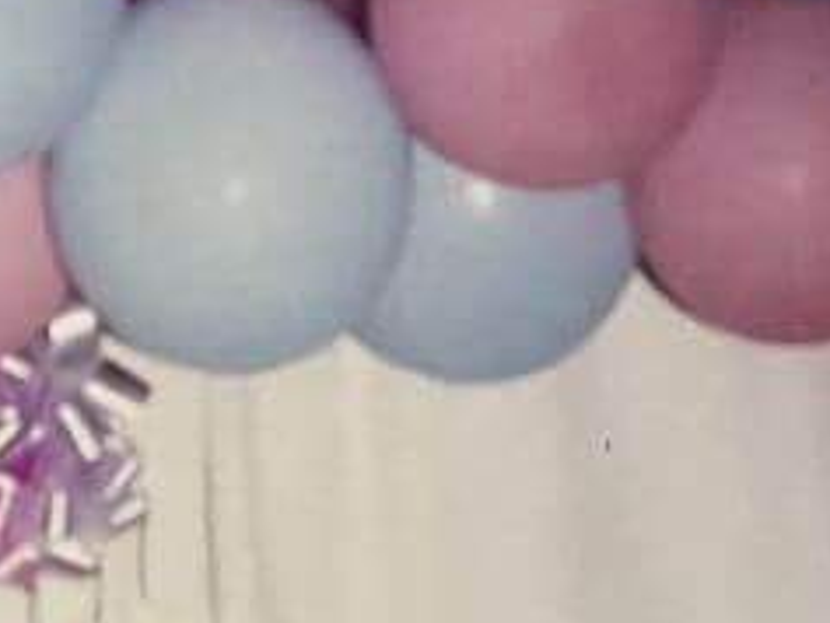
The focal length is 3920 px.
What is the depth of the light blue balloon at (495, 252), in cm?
265.8
